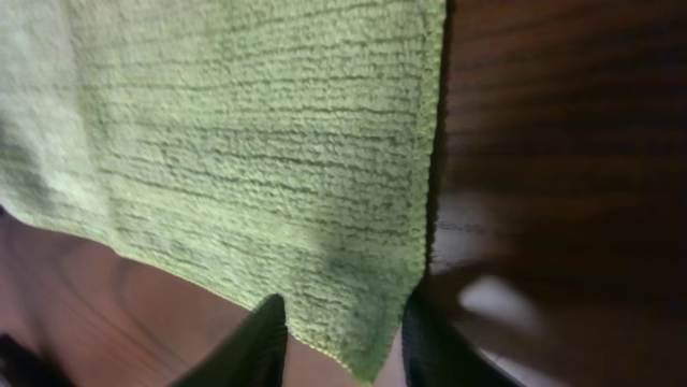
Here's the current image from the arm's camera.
**Question:** What is the Euclidean distance between the point at (x=499, y=177) and the point at (x=223, y=312)?
[1] 7.5 cm
[2] 12.5 cm
[3] 20.7 cm
**Answer:** 2

**Question:** Is the point at (x=223, y=312) farther from the camera than the point at (x=583, y=135), or is it the other way around?
[1] the point at (x=223, y=312)
[2] the point at (x=583, y=135)
**Answer:** 1

**Question:** The point at (x=585, y=241) and the point at (x=410, y=331): distance?
[1] 8.2 cm
[2] 30.1 cm
[3] 4.3 cm
[4] 15.7 cm
**Answer:** 3

**Question:** depth check: the point at (x=191, y=79) beyond the point at (x=499, y=177)?
[1] Yes
[2] No
**Answer:** 1

**Question:** Along the viewing direction, how far away is the point at (x=410, y=331)?
[1] 5.1 cm
[2] 8.5 cm
[3] 14.2 cm
[4] 23.7 cm
**Answer:** 2

**Question:** Estimate depth: the point at (x=668, y=234).
[1] 6.1 cm
[2] 3.2 cm
**Answer:** 1

**Question:** Say whether the point at (x=585, y=241) is located less than 9 cm from the camera that shot this.
[1] Yes
[2] No
**Answer:** 1

**Question:** Now find how far the point at (x=583, y=135) is from the point at (x=191, y=79).
[1] 10.8 cm
[2] 7.4 cm
**Answer:** 1

